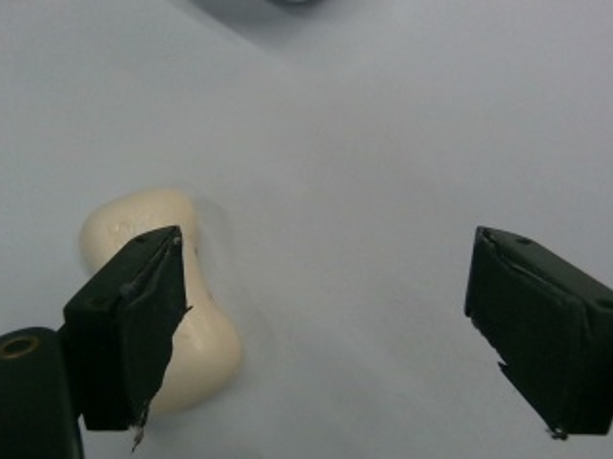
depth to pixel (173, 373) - 146 millimeters
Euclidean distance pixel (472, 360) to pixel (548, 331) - 123 millimeters
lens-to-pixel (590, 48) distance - 257 millimeters
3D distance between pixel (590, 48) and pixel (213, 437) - 300 millimeters
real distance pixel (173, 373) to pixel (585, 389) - 124 millimeters
